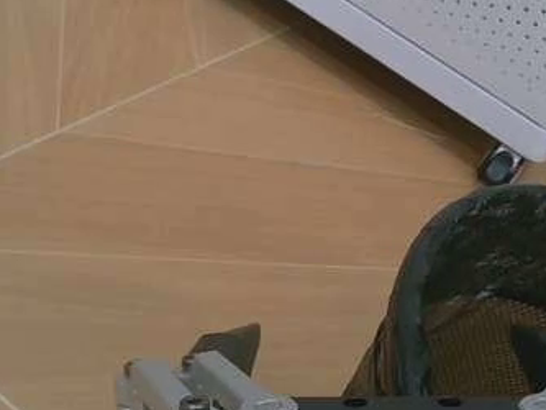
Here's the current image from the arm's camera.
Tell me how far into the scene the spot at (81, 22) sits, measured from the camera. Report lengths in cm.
72.0cm

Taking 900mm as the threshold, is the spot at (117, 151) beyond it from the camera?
no

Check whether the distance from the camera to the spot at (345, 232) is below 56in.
yes

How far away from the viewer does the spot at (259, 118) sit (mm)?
703mm

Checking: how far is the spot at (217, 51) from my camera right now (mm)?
770mm

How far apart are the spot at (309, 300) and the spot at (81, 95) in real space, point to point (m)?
0.292m

